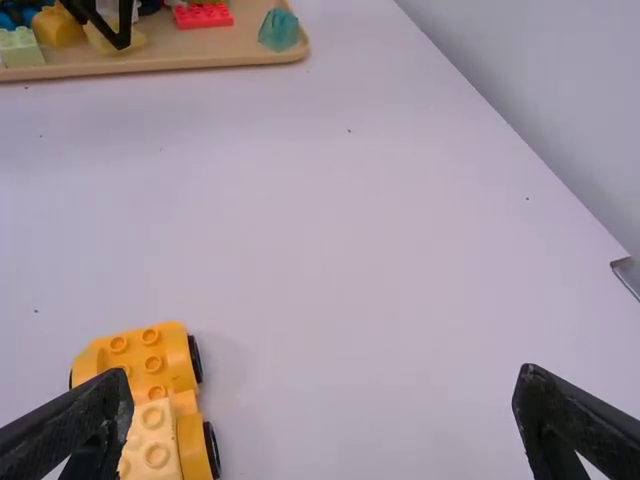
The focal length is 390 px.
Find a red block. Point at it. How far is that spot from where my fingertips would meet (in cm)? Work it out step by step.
Where the fingertips would meet: at (324, 388), depth ≈ 9.5 cm
Red block: at (204, 15), depth ≈ 44.6 cm
Ahead = object depth - fingertip depth = 44.6 - 9.5 = 35.1 cm
Right of the fingertips ≈ -13.5 cm
Down from the fingertips ≈ -29.8 cm
Total distance = sqrt(ahead^2 + right^2 + down^2) = sqrt(35.1^2 + (-13.5)^2 + (-29.8)^2) = 48.0 cm
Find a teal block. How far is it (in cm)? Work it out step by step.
Pixel: (279, 29)
Edge pixels: (262, 44), (295, 16)
Size in the image = sqrt((295 - 262)^2 + (44 - 16)^2) = 43 px
Real size ≈ 4.7 cm
Depth = focal length * real size / size in the image = 390 * 4.7 / 43 = 42.6 cm
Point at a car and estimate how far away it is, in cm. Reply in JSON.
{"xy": [150, 391], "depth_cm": 19.4}
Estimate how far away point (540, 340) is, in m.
0.27
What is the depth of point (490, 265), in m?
0.30
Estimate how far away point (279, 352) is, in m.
0.24
